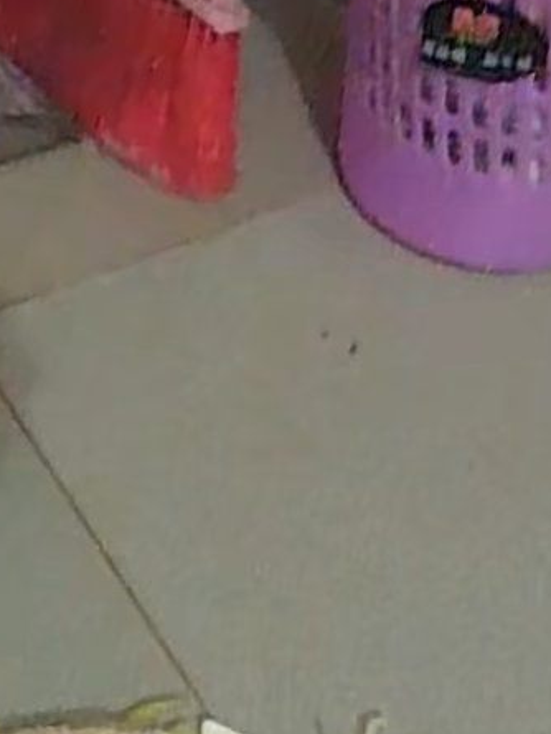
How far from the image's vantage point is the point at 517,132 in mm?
631

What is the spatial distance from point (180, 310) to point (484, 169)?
7.20 inches

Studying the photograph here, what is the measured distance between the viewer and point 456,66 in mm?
609

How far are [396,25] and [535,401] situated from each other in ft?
0.693

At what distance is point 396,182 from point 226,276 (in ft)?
0.363

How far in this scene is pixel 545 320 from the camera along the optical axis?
0.672 metres

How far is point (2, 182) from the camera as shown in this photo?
0.718 meters

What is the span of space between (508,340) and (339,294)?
100mm

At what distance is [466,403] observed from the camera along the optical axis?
65.1 centimetres

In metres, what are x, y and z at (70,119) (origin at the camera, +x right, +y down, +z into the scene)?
(-0.130, -0.155, 0.757)

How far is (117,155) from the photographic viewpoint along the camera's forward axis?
742mm

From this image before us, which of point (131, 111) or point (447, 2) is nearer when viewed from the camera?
point (447, 2)

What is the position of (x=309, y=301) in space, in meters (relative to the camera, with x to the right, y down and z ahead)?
(0.019, -0.037, 0.685)

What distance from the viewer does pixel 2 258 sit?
0.684m

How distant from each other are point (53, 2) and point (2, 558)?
41.0 cm

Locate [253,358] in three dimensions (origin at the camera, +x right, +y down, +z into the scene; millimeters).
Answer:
(-13, -4, 664)

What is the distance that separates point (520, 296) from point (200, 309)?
0.596 ft

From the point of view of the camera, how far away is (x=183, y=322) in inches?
26.52

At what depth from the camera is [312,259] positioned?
708mm
